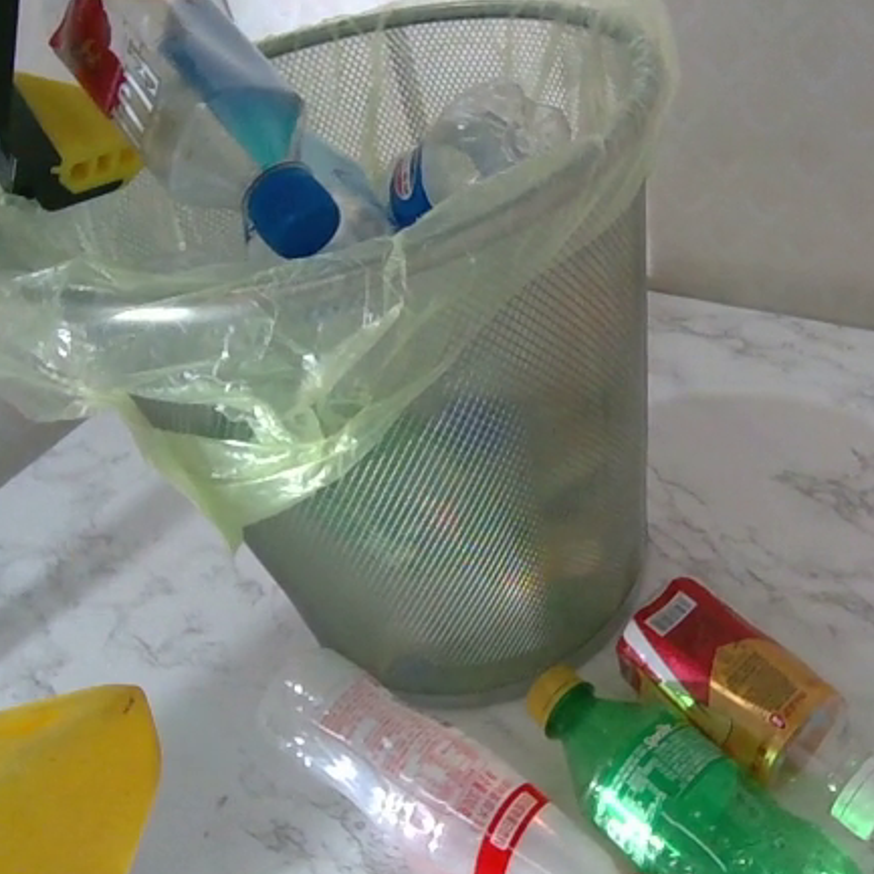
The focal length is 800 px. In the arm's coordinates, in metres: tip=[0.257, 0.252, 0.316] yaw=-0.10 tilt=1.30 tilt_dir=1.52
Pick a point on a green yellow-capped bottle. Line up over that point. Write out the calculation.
Green yellow-capped bottle: pixel (689, 808)
Going straight down, the gripper lands: below the picture
Error right in the picture ≈ 0.023 m
Error up in the picture ≈ 0.095 m
Picture right, in the arm's axes = (cos(yaw), sin(yaw)) = (cos(-0.10), sin(-0.10)) = (0.995, -0.100)
Picture up, in the arm's axes = (-sin(yaw), cos(yaw)) = (0.100, 0.995)
Move = error right × picture right + error up × picture up = 0.023 × (0.995, -0.100) + 0.095 × (0.100, 0.995) = (0.032, 0.092) m
New position = tip + move = (0.257, 0.252) + (0.032, 0.092) = (0.289, 0.344) m
Length of the move = √(0.032² + 0.092²) = 0.097 m
Already lined up (within 0.02 m)? 0.097 ≥ 0.02, so no
